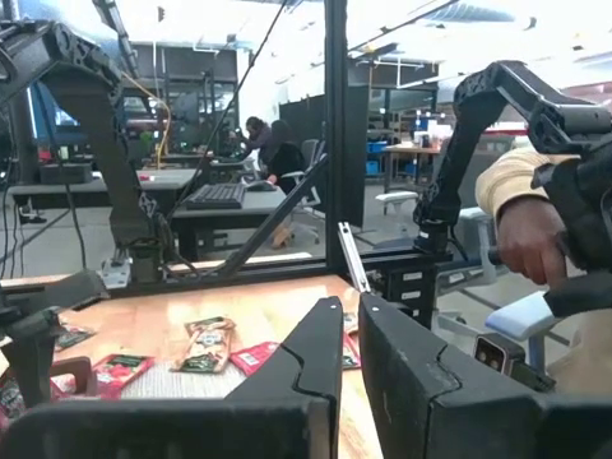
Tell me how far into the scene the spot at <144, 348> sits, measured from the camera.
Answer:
Approximately 54.2 centimeters
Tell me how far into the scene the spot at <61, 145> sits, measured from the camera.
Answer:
Approximately 120.4 centimeters
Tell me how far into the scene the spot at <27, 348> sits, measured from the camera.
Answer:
Approximately 28.6 centimeters
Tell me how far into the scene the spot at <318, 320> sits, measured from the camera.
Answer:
Approximately 8.7 centimeters
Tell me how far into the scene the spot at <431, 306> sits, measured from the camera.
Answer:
Approximately 92.0 centimeters
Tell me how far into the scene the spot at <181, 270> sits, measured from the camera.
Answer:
Approximately 79.5 centimeters
